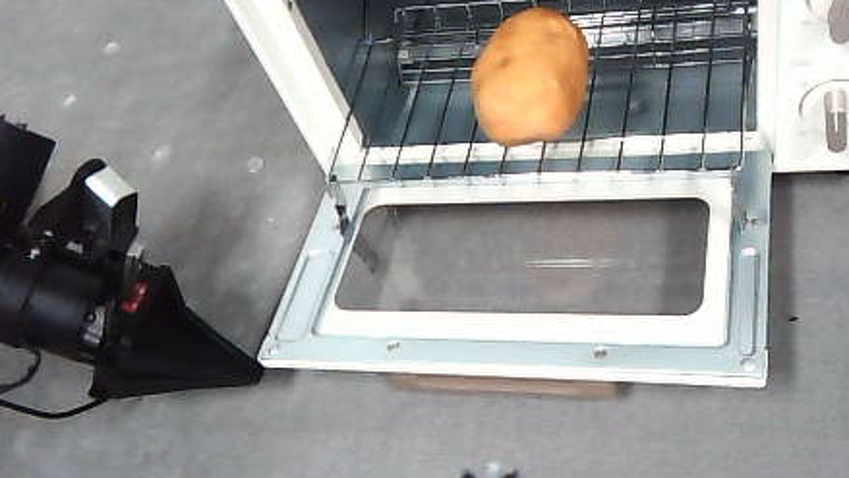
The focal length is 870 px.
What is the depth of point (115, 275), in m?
0.488
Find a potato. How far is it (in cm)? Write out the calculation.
Location: (528, 76)
Edge pixels: (529, 8), (529, 142)
Size in the image = 142 − 8 = 134 px
Real size ≈ 7.6 cm
Distance = focal length × real size ÷ size in the image = 870 × 7.6 ÷ 134 = 49.3 cm
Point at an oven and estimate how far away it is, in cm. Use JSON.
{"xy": [631, 268], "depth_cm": 55.3}
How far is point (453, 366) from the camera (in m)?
0.486
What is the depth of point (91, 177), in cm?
47.3
